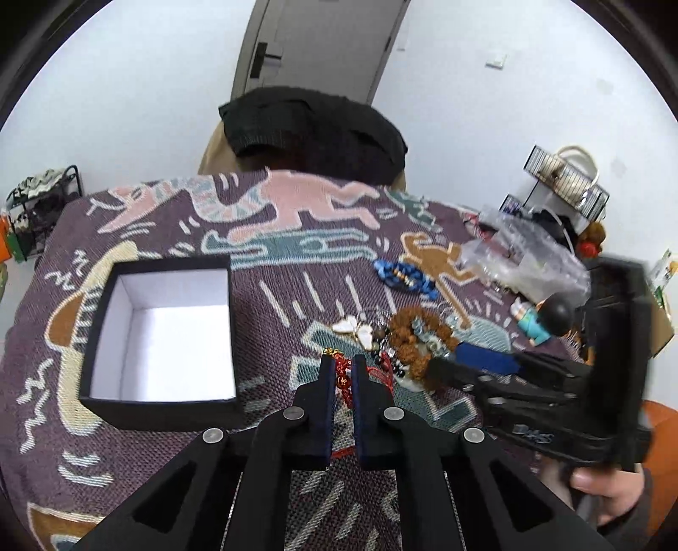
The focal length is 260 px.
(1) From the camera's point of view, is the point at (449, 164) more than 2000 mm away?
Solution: no
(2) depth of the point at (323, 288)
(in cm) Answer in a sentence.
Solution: The z-distance from the camera to the point at (323, 288) is 27.4 cm.
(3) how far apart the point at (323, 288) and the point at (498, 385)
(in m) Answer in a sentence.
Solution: The distance from the point at (323, 288) to the point at (498, 385) is 0.194 m.
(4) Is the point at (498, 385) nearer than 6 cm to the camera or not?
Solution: no
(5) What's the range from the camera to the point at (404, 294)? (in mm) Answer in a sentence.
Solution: The point at (404, 294) is at a depth of 305 mm.
